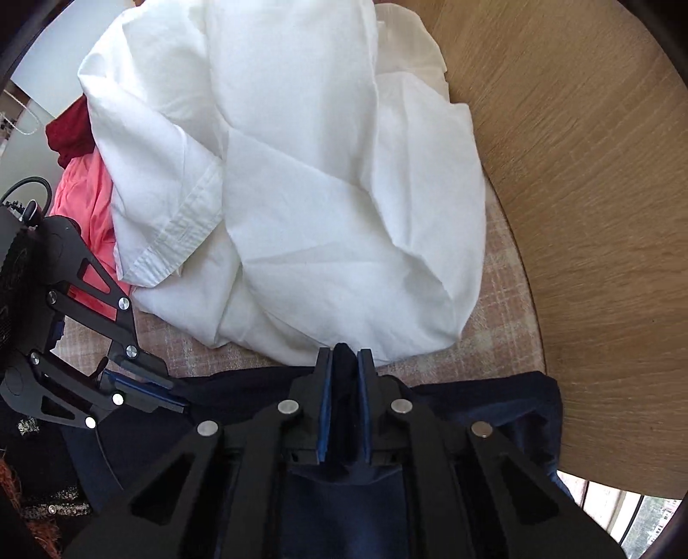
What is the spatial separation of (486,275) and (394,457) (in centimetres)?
16.0

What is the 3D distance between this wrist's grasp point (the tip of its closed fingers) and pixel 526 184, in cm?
16.5

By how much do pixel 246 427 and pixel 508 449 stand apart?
82 mm

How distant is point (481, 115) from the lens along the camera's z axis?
0.526 ft

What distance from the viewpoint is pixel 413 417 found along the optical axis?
0.243ft

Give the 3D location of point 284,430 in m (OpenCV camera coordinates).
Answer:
(-0.018, 0.046, 0.072)

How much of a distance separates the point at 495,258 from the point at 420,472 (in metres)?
0.18

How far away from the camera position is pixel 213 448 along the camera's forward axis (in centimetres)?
5.9

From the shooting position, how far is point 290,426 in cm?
7.4

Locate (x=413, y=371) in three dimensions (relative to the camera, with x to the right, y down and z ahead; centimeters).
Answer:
(4.9, 6.3, 17.5)

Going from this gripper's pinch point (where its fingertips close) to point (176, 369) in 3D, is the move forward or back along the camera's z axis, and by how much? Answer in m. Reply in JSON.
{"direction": "forward", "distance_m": 0.056}

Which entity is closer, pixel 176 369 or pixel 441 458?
pixel 441 458

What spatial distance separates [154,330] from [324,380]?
0.19 meters

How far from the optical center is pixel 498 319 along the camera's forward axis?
6.86 inches

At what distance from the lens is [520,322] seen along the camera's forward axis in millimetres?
169

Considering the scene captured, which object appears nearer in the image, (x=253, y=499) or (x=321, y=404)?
(x=253, y=499)

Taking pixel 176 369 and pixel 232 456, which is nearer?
pixel 232 456

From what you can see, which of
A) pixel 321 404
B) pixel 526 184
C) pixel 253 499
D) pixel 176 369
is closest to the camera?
pixel 253 499

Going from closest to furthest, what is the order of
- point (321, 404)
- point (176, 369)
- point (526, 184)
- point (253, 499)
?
1. point (253, 499)
2. point (321, 404)
3. point (526, 184)
4. point (176, 369)

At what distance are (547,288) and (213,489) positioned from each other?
0.678 ft

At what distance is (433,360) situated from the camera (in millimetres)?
175

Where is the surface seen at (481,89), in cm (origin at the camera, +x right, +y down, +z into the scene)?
(11.0, -15.5, 14.7)

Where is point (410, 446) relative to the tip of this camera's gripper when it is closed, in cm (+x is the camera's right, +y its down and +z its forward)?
(1.8, 1.0, -6.6)

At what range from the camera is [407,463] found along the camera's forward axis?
60 millimetres

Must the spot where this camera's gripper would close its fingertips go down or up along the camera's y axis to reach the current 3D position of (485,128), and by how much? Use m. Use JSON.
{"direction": "up", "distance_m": 0.160}

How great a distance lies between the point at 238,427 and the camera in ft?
0.23
